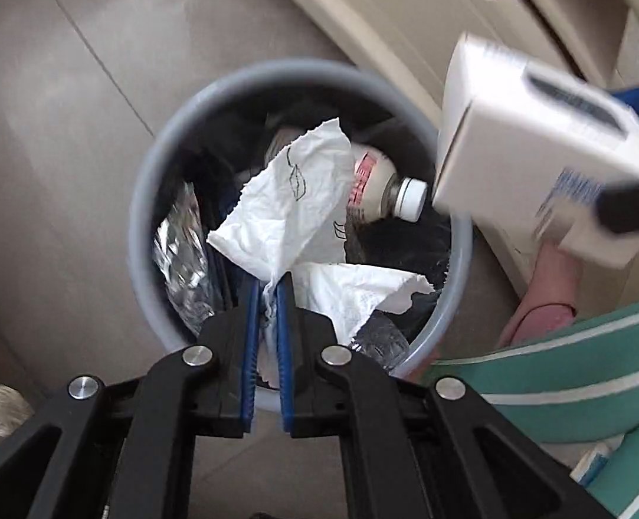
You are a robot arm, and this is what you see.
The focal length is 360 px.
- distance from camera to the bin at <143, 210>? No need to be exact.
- 20 centimetres
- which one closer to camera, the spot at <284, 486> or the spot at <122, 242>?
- the spot at <122, 242>
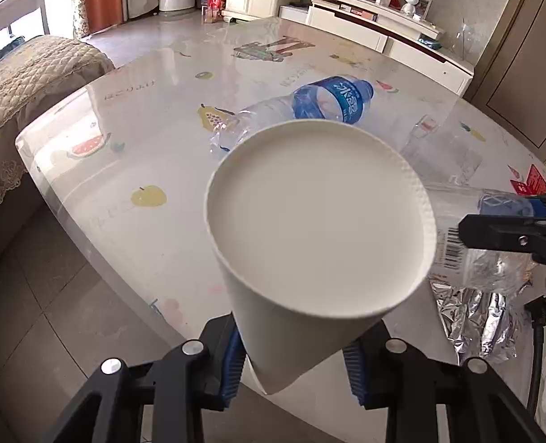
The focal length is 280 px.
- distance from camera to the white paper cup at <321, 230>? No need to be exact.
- 6 centimetres
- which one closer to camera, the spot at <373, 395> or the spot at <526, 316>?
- the spot at <373, 395>
